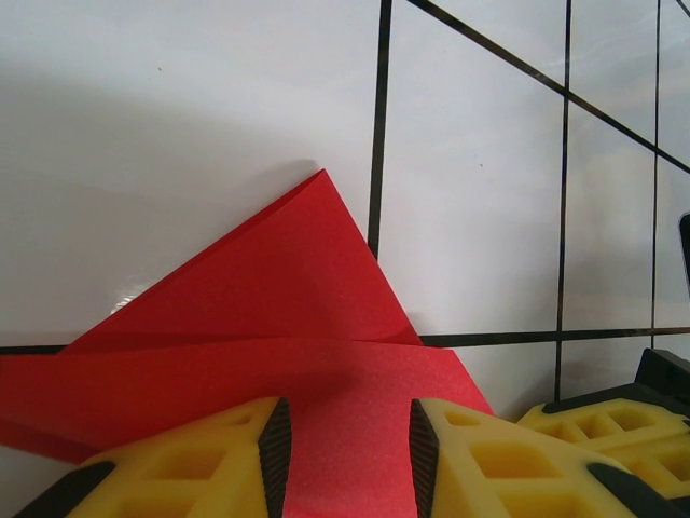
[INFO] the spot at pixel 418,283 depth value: 12 cm
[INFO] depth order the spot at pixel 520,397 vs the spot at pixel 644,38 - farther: The spot at pixel 644,38
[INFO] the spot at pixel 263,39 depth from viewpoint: 10 cm
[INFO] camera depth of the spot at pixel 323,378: 10 cm
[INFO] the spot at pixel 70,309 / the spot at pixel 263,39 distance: 7 cm
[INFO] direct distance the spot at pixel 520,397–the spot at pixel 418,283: 7 cm
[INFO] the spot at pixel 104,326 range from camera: 8 cm
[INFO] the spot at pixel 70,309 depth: 7 cm
